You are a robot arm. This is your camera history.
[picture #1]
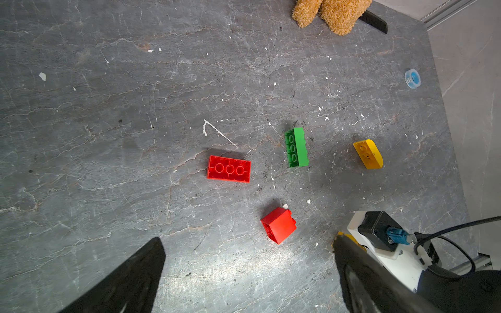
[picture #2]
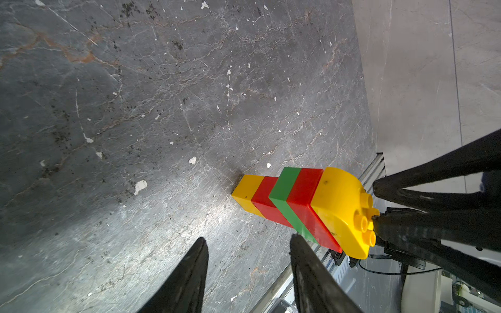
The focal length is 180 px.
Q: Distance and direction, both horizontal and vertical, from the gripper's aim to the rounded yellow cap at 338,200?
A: Lining the jaws up with the rounded yellow cap at 338,200 requires a translation of 5.7 centimeters to the right and 1.0 centimeters up.
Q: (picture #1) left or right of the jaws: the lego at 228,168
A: Compared with the jaws, the lego at 228,168 is off to the left.
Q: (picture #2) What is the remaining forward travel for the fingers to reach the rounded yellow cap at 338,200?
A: Projected onto the approach axis, the distance from the fingertips to the rounded yellow cap at 338,200 comes to 2.4 centimeters.
